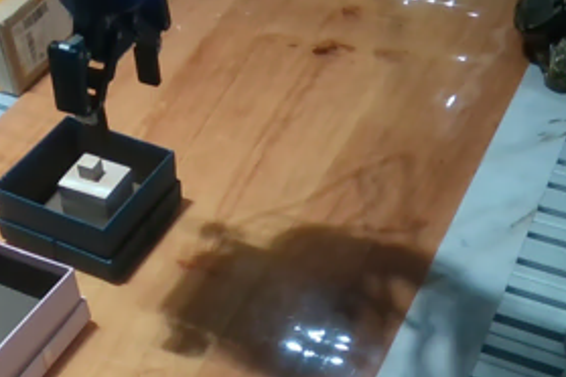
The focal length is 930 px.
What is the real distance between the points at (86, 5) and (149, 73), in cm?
13.9
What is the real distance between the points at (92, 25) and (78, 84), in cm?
4.7
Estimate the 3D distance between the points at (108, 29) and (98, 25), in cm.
1.5
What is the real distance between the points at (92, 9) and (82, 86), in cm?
6.0
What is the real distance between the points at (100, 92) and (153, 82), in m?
0.10
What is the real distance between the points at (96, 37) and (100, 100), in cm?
5.3
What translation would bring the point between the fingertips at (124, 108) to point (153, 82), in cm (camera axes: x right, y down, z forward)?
2.3, -2.9, 2.1
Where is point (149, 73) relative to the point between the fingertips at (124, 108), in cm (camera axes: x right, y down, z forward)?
2.0, -3.5, 1.6
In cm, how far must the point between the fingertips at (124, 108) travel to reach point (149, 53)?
5.4
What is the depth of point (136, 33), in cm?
79.5
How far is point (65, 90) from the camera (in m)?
0.76
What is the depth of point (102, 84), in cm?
76.8
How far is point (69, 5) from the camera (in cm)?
72.9
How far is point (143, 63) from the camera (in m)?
0.85
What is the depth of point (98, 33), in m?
0.74
